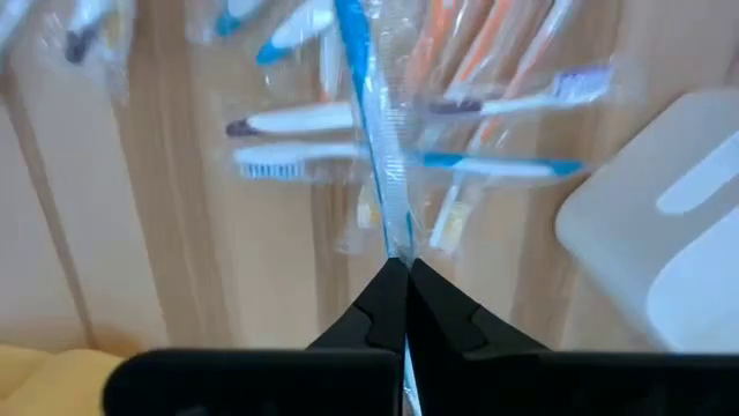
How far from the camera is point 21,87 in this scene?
0.164 metres

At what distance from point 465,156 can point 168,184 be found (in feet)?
0.518

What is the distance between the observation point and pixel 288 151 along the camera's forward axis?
0.631ft

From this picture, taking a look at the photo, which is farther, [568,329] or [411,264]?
[568,329]

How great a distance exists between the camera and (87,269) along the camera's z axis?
0.199m

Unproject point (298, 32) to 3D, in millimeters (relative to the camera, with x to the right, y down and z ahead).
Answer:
(-31, -77, 163)

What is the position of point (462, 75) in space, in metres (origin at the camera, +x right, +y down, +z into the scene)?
(0.048, -0.069, 0.192)

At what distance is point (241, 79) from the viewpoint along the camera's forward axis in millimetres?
177

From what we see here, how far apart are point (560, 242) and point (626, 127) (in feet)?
0.254

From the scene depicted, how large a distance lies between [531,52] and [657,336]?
15.0 cm

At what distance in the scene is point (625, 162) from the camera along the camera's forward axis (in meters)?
0.213

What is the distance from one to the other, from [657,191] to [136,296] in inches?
10.99

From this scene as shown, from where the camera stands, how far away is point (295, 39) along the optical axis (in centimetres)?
16.4

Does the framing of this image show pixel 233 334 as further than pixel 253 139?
Yes

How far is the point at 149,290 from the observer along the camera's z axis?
208 mm

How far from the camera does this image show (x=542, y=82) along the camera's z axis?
0.657 ft

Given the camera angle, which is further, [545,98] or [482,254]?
[482,254]

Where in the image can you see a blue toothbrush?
(368,116)
